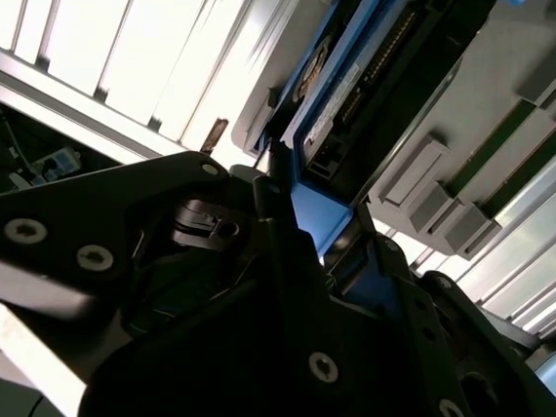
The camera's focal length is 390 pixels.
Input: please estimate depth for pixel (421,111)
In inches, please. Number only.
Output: 4.5
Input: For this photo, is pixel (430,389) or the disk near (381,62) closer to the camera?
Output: pixel (430,389)
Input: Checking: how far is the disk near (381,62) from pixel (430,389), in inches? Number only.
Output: 3.5
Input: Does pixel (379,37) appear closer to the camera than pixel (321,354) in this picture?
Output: Nope
